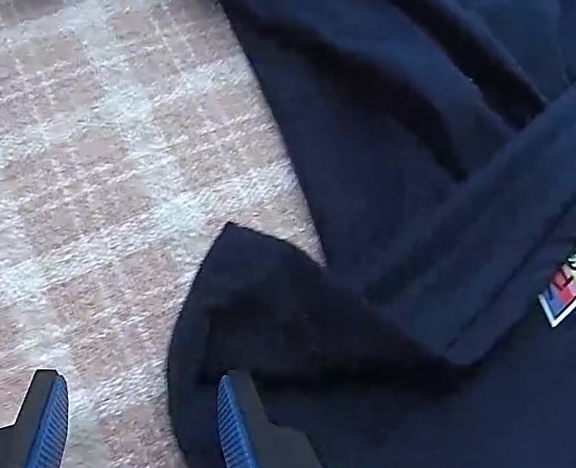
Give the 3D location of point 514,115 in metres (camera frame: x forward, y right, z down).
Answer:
(0.203, 0.095, -0.047)

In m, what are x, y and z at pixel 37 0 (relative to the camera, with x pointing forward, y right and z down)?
(0.160, -0.083, -0.083)

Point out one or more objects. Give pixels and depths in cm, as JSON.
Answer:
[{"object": "navy shirt", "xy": [440, 19], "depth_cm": 19.4}]

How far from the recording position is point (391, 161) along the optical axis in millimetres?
177

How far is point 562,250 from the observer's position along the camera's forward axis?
18.4cm

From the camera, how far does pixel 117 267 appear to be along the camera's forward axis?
5.72 inches

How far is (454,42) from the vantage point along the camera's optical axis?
197mm

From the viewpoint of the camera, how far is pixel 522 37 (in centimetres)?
21.5

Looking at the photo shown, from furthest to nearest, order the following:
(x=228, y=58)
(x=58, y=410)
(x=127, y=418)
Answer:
(x=228, y=58), (x=127, y=418), (x=58, y=410)

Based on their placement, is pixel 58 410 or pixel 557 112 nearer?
pixel 58 410

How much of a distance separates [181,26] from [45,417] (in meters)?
0.135

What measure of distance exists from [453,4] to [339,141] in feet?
0.270

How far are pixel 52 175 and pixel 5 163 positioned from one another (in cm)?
1.5

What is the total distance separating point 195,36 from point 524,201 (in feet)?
0.426

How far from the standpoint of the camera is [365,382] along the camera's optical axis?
15.5 cm

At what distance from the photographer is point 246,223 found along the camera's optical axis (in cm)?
16.1

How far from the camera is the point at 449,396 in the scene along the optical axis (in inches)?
6.37
